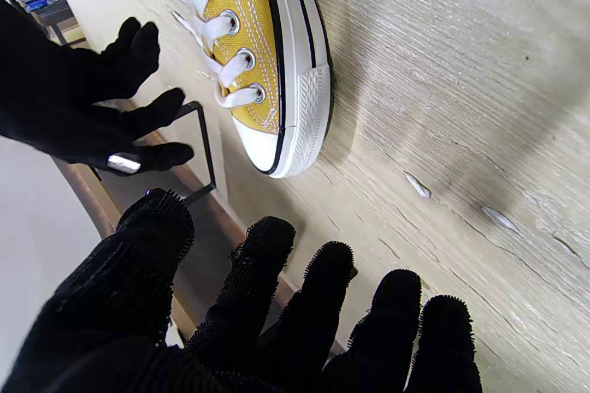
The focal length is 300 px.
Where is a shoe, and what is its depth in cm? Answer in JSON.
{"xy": [260, 36], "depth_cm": 15.0}
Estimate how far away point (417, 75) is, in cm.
13.7
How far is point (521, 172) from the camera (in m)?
0.125
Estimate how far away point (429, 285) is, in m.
0.215
